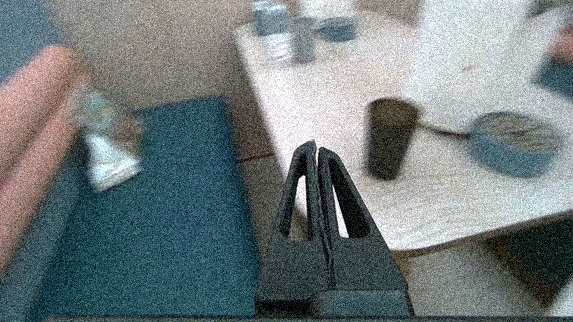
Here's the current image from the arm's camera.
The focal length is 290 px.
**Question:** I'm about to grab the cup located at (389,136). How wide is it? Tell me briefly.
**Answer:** roughly 6.2 cm

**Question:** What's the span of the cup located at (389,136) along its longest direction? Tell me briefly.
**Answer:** It comes to about 13.0 cm.

